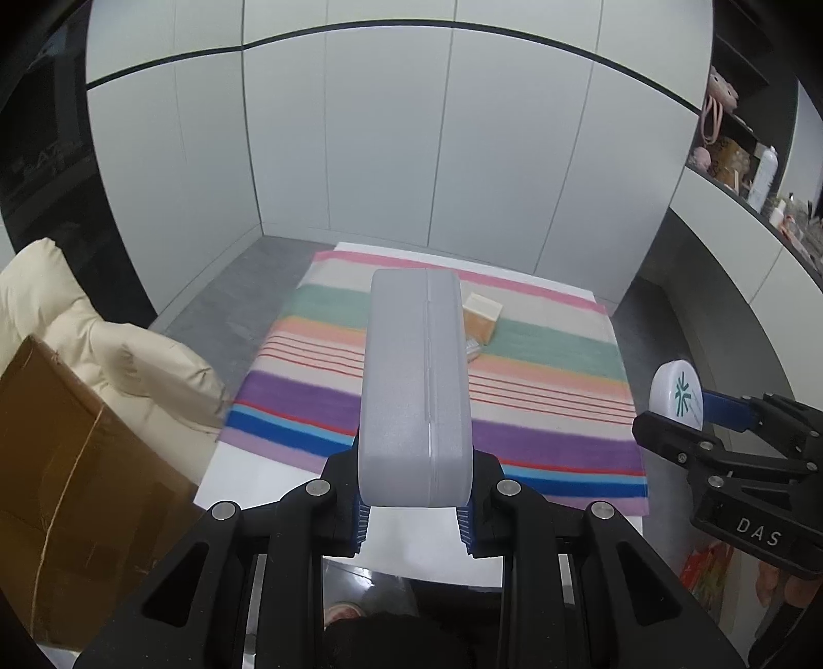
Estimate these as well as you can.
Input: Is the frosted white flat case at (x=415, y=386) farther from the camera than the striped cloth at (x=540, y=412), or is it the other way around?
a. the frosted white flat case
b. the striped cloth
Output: b
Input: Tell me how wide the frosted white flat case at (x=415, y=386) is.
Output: 28mm
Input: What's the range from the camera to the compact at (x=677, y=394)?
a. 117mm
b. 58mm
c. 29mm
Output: a
